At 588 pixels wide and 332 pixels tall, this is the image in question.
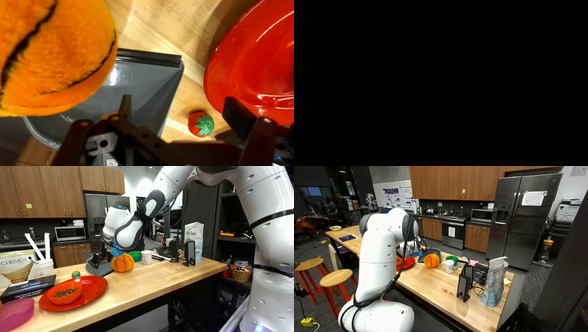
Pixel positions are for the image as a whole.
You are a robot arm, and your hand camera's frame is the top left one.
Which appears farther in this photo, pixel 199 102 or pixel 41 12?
pixel 199 102

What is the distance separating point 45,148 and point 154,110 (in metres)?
1.94

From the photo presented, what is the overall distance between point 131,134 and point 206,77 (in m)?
0.14

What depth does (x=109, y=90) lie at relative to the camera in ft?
0.87

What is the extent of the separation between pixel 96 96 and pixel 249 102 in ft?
0.78

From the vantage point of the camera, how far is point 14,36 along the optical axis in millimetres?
95

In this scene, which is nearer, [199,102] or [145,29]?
[145,29]

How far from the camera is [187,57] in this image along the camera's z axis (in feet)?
0.70

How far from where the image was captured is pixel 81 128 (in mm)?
100

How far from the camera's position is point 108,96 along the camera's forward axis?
282 millimetres

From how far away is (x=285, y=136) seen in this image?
110 mm

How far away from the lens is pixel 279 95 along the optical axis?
0.24 meters

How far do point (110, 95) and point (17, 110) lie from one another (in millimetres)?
156

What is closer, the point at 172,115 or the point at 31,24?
the point at 31,24

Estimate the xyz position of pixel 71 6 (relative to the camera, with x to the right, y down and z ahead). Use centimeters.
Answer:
(-4.8, -4.9, 10.7)

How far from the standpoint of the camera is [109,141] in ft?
0.37

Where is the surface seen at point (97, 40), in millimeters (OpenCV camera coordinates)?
(-36, -30, 121)
